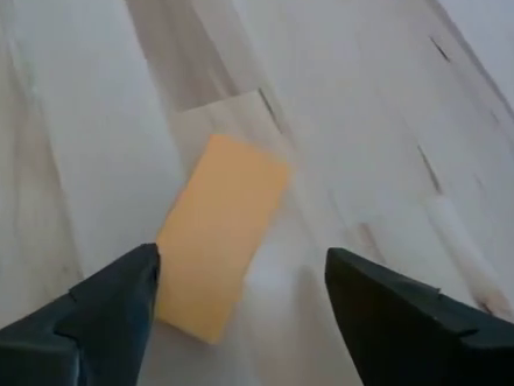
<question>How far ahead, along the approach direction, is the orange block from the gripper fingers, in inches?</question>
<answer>0.6 in.</answer>
